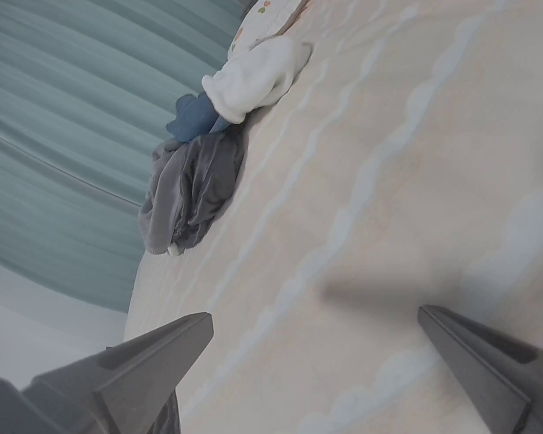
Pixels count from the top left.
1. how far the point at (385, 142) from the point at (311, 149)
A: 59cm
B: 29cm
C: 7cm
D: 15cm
C: 7cm
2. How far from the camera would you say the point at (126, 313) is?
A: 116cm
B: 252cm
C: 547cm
B: 252cm
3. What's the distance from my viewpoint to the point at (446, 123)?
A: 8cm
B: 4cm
A: 8cm
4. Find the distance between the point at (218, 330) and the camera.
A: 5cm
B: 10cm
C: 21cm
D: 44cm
C: 21cm
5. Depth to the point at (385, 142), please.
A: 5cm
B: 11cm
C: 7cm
B: 11cm
